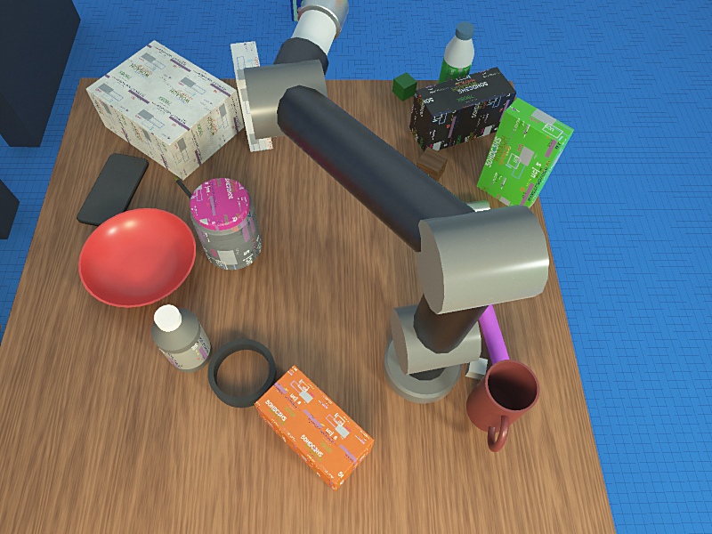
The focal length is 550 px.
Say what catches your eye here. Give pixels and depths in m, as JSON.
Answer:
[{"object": "box", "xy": [167, 108], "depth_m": 0.887}, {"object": "bowl", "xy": [137, 257], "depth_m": 0.851}, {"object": "jar", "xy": [226, 223], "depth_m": 0.743}]

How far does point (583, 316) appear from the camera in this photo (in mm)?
1802

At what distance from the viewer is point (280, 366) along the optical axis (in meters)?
0.780

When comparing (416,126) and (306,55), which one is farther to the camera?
(416,126)

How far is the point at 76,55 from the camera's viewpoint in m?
2.300

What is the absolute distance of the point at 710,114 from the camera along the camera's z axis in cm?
226.3

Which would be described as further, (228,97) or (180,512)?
(228,97)

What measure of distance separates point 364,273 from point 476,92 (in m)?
0.367

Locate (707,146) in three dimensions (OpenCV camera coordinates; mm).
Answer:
(1396, -480, 2178)

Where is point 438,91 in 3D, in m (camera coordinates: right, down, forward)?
(0.139, -0.296, 0.922)

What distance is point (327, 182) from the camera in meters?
0.939

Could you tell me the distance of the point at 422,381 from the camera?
0.740m

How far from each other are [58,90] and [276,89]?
1.998m

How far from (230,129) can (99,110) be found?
222mm

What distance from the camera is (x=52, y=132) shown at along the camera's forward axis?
2.098m

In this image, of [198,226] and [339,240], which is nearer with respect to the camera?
[198,226]

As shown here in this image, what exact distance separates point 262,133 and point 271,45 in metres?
1.916

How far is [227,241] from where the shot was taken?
30.42 inches
